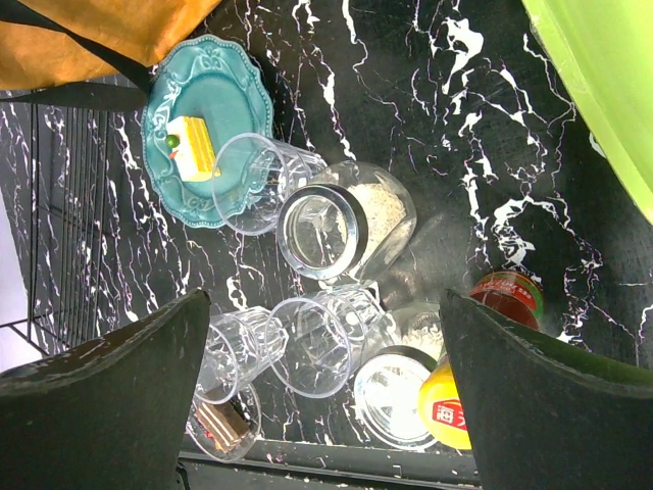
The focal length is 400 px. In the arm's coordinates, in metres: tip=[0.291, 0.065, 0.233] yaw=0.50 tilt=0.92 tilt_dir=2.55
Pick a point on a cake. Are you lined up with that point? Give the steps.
Cake: at (189, 142)
Spot straight below the gripper: (465, 251)
Offset right in the picture ≈ -0.273 m
Offset up in the picture ≈ 0.110 m
Picture right, in the arm's axes = (cos(yaw), sin(yaw)) = (cos(0.50), sin(0.50)) = (0.878, 0.479)
Picture up, in the arm's axes = (-sin(yaw), cos(yaw)) = (-0.479, 0.878)
Move = offset right * picture right + offset up * picture up = -0.273 * (0.878, 0.479) + 0.110 * (-0.479, 0.878) = (-0.292, -0.034) m
Target = tip + move = (0.291, 0.065) + (-0.292, -0.034) = (-0.001, 0.031) m
Length of the move = sqrt((-0.292)^2 + (-0.034)^2) = 0.294 m
Lined up (within 0.02 m)? 0.294 >= 0.02, so no
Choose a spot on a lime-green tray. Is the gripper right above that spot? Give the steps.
Lime-green tray: at (597, 41)
Spot straight below the gripper: (465, 251)
Offset right in the picture ≈ 0.088 m
Offset up in the picture ≈ 0.148 m
Picture right, in the arm's axes = (cos(yaw), sin(yaw)) = (cos(0.50), sin(0.50)) = (0.878, 0.479)
Picture up, in the arm's axes = (-sin(yaw), cos(yaw)) = (-0.479, 0.878)
Move = offset right * picture right + offset up * picture up = 0.088 * (0.878, 0.479) + 0.148 * (-0.479, 0.878) = (0.006, 0.172) m
Target = tip + move = (0.291, 0.065) + (0.006, 0.172) = (0.297, 0.237) m
Length of the move = sqrt(0.006^2 + 0.172^2) = 0.172 m
Lined up (within 0.02 m)? 0.172 >= 0.02, so no
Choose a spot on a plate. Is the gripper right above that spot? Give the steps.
Plate: at (207, 79)
Spot straight below the gripper: (465, 251)
Offset right in the picture ≈ -0.274 m
Offset up in the picture ≈ 0.184 m
Picture right, in the arm's axes = (cos(yaw), sin(yaw)) = (cos(0.50), sin(0.50)) = (0.878, 0.479)
Picture up, in the arm's axes = (-sin(yaw), cos(yaw)) = (-0.479, 0.878)
Move = offset right * picture right + offset up * picture up = -0.274 * (0.878, 0.479) + 0.184 * (-0.479, 0.878) = (-0.329, 0.030) m
Target = tip + move = (0.291, 0.065) + (-0.329, 0.030) = (-0.038, 0.095) m
Length of the move = sqrt((-0.329)^2 + 0.030^2) = 0.330 m
Lined up (within 0.02 m)? 0.330 >= 0.02, so no
